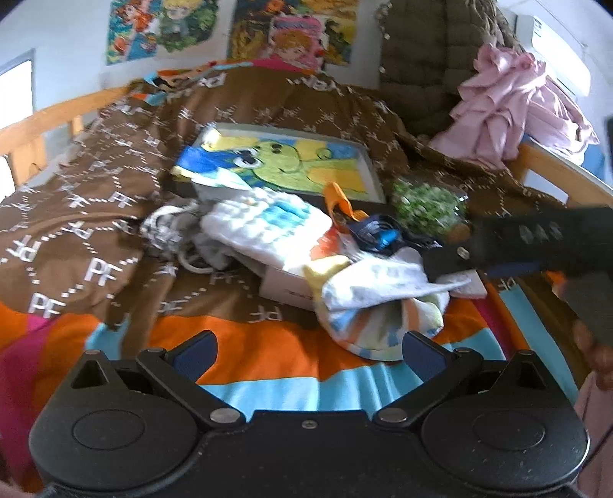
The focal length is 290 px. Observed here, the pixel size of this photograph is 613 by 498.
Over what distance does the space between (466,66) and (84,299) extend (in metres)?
0.965

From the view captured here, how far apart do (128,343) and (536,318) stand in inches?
17.33

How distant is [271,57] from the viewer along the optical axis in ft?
3.077

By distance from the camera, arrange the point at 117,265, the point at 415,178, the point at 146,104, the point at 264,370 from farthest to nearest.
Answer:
the point at 146,104, the point at 415,178, the point at 117,265, the point at 264,370

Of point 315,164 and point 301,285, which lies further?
point 315,164

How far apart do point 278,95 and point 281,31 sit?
550 mm

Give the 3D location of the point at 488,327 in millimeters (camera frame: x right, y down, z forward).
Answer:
(188, 67, 255)

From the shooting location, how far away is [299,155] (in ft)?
1.906

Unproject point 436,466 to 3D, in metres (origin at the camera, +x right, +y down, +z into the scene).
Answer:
(0.025, 0.039, 0.041)

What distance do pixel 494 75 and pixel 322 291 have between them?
0.743 m

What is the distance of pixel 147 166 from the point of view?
404mm

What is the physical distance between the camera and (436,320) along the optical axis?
0.752ft

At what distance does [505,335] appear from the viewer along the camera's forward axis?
25.8cm

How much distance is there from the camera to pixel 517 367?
0.071m

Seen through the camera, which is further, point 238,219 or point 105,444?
point 238,219

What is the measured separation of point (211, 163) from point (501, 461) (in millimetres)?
570

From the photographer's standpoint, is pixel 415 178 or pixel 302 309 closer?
pixel 302 309

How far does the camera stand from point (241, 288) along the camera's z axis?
276 mm

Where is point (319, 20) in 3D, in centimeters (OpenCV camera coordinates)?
(3.9, -100.1, 86.1)

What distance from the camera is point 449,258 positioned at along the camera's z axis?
156 millimetres

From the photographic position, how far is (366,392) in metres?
0.213

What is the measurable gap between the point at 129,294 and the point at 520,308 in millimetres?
457

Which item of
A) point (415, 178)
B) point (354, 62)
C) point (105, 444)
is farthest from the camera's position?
point (354, 62)
